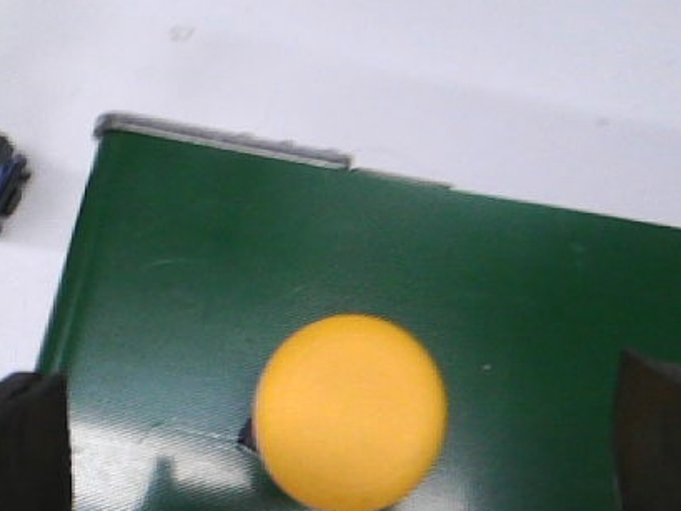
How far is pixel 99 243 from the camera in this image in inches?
9.36

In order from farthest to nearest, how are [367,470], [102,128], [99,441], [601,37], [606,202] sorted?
[601,37], [606,202], [102,128], [99,441], [367,470]

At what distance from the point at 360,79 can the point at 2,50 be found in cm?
14.3

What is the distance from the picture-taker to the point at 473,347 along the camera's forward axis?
9.48 inches

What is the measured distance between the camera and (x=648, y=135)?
1.114 feet

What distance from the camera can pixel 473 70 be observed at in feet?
1.12

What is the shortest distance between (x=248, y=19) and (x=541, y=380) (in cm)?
19.2

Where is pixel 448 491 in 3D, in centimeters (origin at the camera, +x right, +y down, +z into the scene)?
(3.0, 6.5, 22.9)

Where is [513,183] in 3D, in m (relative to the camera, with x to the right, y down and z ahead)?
(0.069, -0.029, 0.326)

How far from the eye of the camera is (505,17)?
1.149ft

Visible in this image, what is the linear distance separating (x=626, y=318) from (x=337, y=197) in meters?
0.09

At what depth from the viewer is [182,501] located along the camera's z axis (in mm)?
222

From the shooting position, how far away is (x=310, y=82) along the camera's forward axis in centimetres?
33.1

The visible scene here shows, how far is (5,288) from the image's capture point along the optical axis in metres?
0.30

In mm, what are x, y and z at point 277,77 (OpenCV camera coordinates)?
(-26, -73, 330)

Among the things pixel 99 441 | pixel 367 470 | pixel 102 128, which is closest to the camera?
pixel 367 470

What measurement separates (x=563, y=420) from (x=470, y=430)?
28 mm

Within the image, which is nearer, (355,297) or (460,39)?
(355,297)

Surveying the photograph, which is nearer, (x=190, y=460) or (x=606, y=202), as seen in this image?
(x=190, y=460)

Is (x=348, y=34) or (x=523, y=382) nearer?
(x=523, y=382)

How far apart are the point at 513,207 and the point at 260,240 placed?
79 mm

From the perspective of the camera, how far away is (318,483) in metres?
0.15

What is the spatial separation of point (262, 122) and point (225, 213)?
9.0 cm
